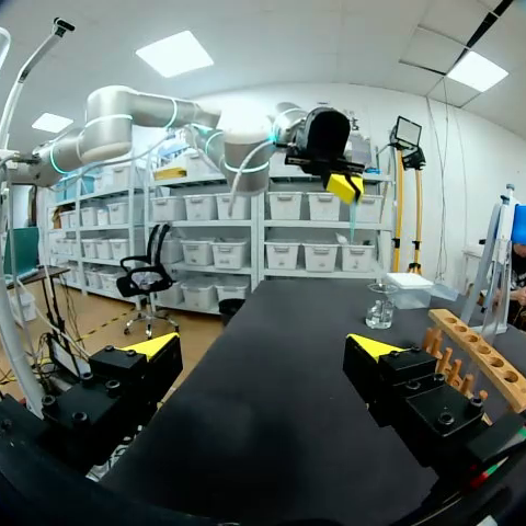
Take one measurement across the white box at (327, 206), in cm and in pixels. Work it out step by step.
True span ≈ 24.7 cm
Endpoints: (309, 206), (339, 206)
Span in the image = 339 − 309 = 30 px
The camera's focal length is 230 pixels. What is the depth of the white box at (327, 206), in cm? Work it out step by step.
Depth = focal length × true span / span in the image = 230 × 24.7 / 30 = 189.4 cm
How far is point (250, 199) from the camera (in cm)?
195.6
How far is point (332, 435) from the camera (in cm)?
18.0
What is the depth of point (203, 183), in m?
2.240
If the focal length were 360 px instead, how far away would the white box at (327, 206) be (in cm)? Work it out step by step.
Depth = focal length × true span / span in the image = 360 × 24.7 / 30 = 296.4 cm
